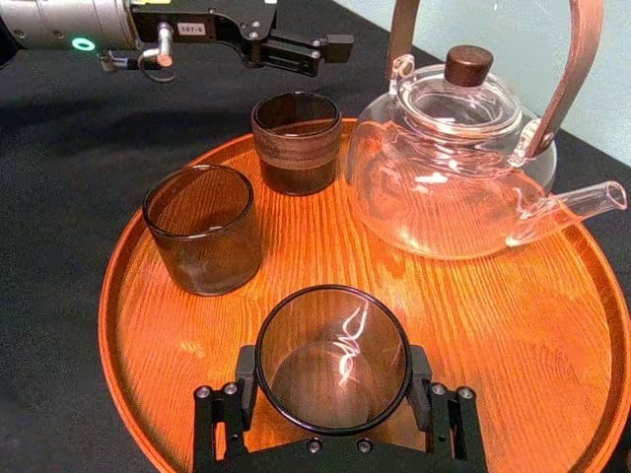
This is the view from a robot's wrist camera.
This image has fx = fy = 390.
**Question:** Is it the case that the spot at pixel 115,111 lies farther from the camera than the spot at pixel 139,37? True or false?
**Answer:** True

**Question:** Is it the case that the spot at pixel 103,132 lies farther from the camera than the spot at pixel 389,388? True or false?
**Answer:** True

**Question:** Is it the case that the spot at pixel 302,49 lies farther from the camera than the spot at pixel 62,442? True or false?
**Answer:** True

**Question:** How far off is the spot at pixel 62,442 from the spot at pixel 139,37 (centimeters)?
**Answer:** 25.7 cm

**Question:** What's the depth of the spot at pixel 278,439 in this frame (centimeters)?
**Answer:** 18.7 cm

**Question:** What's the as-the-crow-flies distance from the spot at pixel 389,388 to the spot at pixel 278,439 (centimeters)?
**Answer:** 6.0 cm

